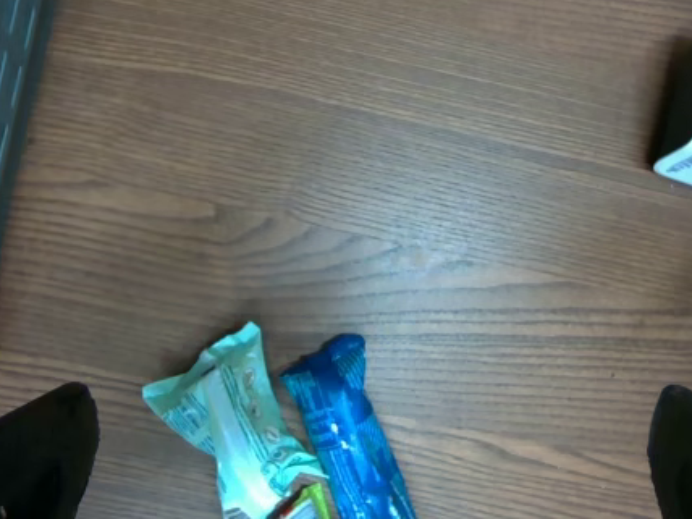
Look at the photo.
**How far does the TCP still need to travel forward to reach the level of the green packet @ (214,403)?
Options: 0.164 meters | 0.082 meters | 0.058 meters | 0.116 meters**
0.164 meters

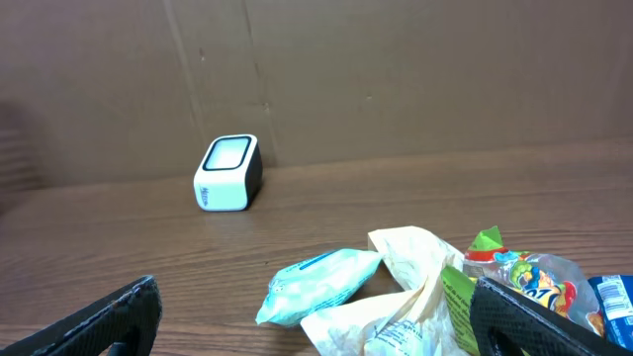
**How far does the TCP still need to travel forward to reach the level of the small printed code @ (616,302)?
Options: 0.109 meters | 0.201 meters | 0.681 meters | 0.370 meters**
0.109 meters

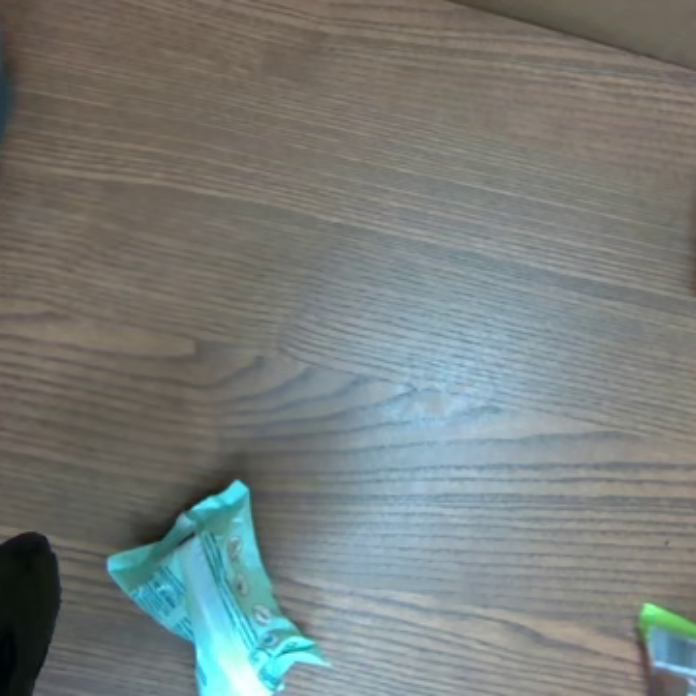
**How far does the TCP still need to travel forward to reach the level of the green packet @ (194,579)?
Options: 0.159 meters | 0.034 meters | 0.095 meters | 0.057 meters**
0.159 meters

